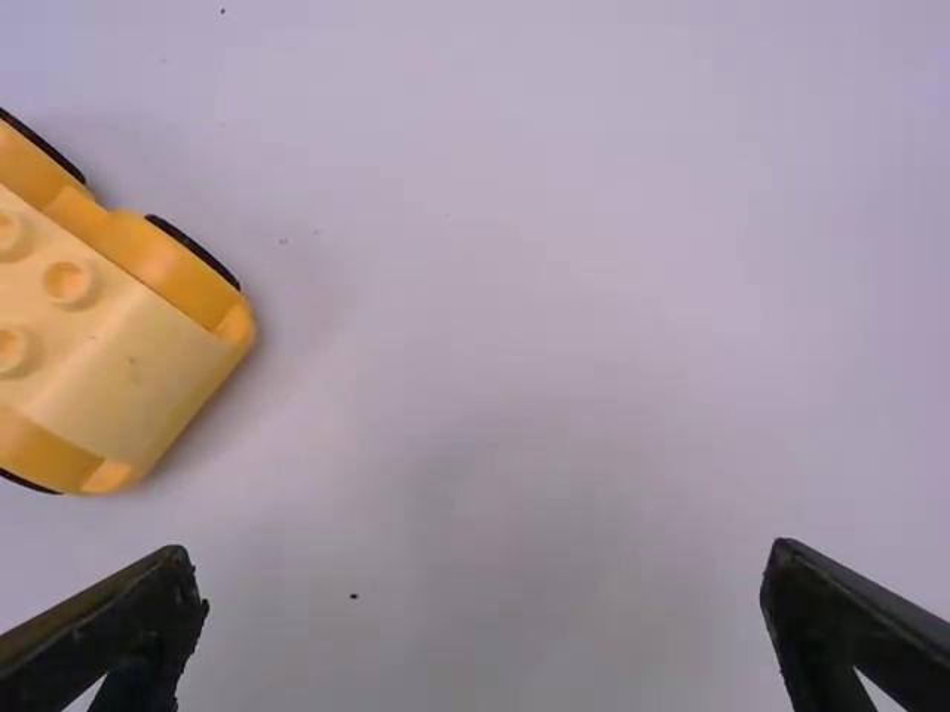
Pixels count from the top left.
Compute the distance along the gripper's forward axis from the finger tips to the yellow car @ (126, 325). 4 centimetres
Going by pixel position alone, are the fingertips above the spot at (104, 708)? yes
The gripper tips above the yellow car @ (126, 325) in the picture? no
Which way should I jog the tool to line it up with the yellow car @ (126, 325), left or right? left
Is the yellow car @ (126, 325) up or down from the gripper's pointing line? up
